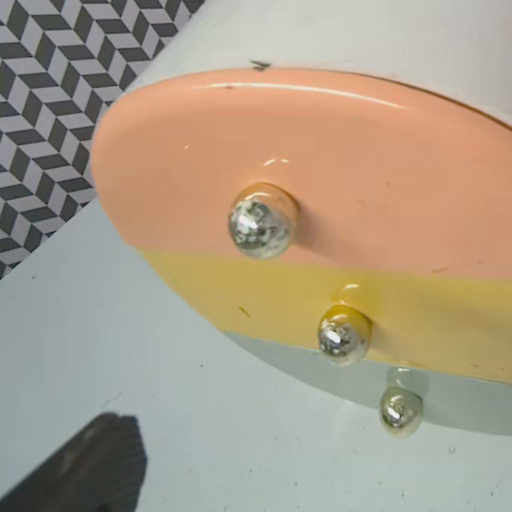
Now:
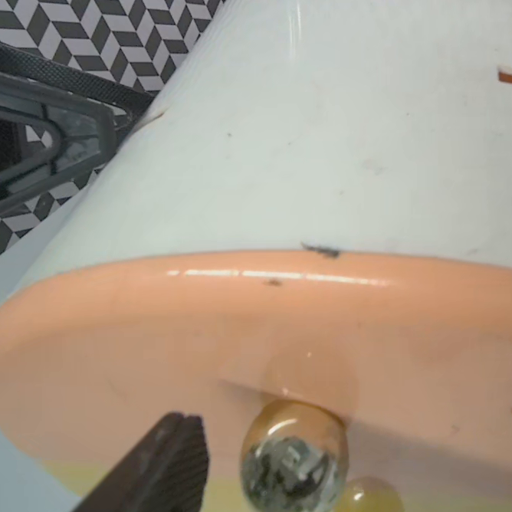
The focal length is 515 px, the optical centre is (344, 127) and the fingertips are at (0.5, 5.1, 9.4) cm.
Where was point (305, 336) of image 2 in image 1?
[257, 130]
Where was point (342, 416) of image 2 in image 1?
[295, 197]
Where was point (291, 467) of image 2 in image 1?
[253, 217]
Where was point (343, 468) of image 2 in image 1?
[299, 233]
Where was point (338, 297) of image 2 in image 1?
[265, 98]
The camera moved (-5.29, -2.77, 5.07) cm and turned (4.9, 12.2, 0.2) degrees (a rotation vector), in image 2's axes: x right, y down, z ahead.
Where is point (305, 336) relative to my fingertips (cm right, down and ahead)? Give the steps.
In image 1: (257, 130)
Lens distortion: small, but non-square pixels can throw off triangulation
Depth ≈ 9.0 cm
Right of the camera ≈ -0.7 cm
Down from the camera ≈ 3.4 cm
Offset = (right, down, depth) − fingertips = (-0.7, 3.4, 9.0) − (0.5, 5.1, 9.4) = (-1.2, -1.7, -0.4) cm
Between the fingers? maybe
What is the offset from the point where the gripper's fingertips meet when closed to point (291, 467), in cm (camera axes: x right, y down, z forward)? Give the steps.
In image 1: (253, 217)
Lens distortion: small
Corrected for the turn = (253, 217) rotated by (-4.9, -12.2, -0.2) degrees = (131, 271)
Shift in y = 271 − 467 = -196 px
Pixels from centre = 271 − 127 = 144 px
Depth = (focal length × move down − pixels from centre × move ahead) ÷ shift = (515 × (-2.77) − 144 × 5.07) ÷ (-196) = (-1426.55 − 730.08) ÷ (-196) = -2156.63 ÷ (-196) = 11.0 cm
Right of the camera ≈ -1.2 cm
Down from the camera ≈ 6.8 cm
Offset = (right, down, depth) − fingertips = (-1.2, 6.8, 11.0) − (0.5, 5.1, 9.4) = (-1.7, 1.7, 1.6) cm
Between the fingers? no
